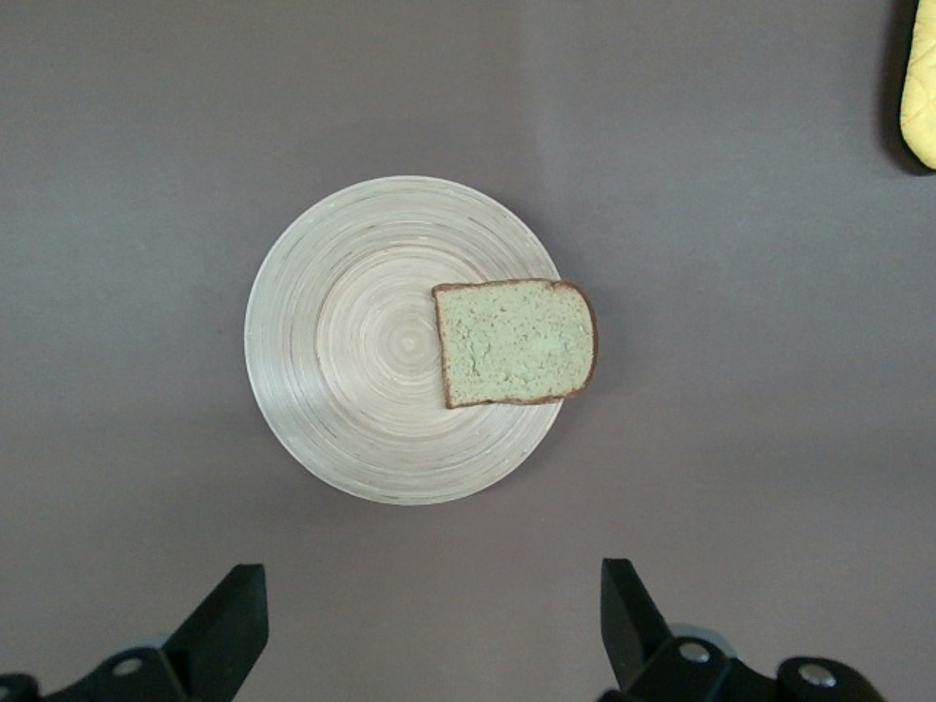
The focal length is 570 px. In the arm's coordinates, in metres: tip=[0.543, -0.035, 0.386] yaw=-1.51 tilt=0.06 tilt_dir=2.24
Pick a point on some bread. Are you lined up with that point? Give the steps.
Bread: at (518, 340)
Spot straight below the gripper: (480, 378)
Error right in the image ≈ 0.035 m
Error up in the image ≈ 0.036 m
Image right, in the arm's axes = (cos(yaw), sin(yaw)) = (cos(-1.51), sin(-1.51)) = (0.061, -0.998)
Image up, in the arm's axes = (-sin(yaw), cos(yaw)) = (0.998, 0.061)
Move = error right × image right + error up × image up = 0.035 × (0.061, -0.998) + 0.036 × (0.998, 0.061) = (0.038, -0.033) m
Target = tip + move = (0.543, -0.035) + (0.038, -0.033) = (0.581, -0.068) m
Distance to move = √(0.038² + (-0.033)²) = 0.050 m
Lined up (within 0.02 m)? 0.050 ≥ 0.02, so no
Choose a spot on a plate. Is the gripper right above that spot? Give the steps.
Plate: at (340, 329)
Spot straight below the gripper: (480, 378)
Error right in the image ≈ -0.135 m
Error up in the image ≈ 0.044 m
Image right, in the arm's axes = (cos(yaw), sin(yaw)) = (cos(-1.51), sin(-1.51)) = (0.061, -0.998)
Image up, in the arm's axes = (-sin(yaw), cos(yaw)) = (0.998, 0.061)
Move = error right × image right + error up × image up = -0.135 × (0.061, -0.998) + 0.044 × (0.998, 0.061) = (0.036, 0.137) m
Target = tip + move = (0.543, -0.035) + (0.036, 0.137) = (0.579, 0.102) m
Distance to move = √(0.036² + 0.137²) = 0.142 m
Lined up (within 0.02 m)? 0.142 ≥ 0.02, so no
